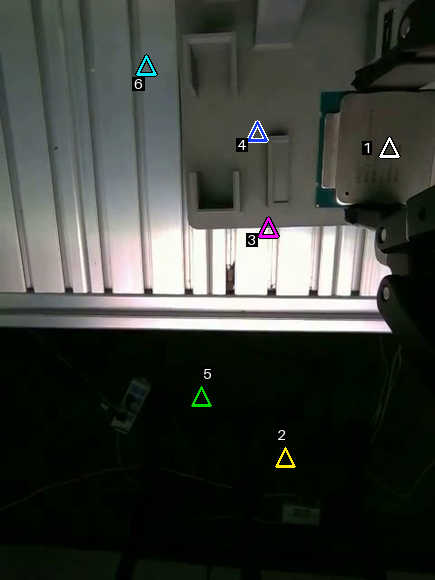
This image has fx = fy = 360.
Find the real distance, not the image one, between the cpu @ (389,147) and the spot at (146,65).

About 22.2 cm.

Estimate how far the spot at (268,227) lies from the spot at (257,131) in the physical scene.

About 7.7 cm.

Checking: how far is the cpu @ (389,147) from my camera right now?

About 15.5 cm.

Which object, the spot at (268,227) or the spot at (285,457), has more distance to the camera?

The spot at (285,457).

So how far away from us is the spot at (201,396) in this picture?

About 119.8 cm.

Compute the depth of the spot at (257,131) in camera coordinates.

About 28.8 cm.

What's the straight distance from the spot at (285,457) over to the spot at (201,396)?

About 37.2 cm.

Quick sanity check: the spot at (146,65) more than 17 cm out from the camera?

Yes.

